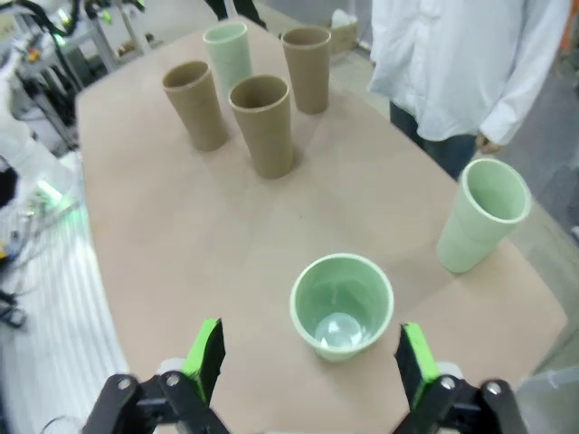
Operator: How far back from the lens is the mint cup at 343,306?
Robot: 398 mm
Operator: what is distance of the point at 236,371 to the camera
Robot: 402 mm
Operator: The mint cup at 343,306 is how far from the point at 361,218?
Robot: 156 mm
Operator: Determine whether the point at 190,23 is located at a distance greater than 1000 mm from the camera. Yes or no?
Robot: yes
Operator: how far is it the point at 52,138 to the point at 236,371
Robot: 2561 mm
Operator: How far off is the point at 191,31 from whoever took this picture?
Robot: 2685 mm
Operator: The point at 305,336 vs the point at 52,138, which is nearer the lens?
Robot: the point at 305,336
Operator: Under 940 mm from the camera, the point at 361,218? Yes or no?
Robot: yes
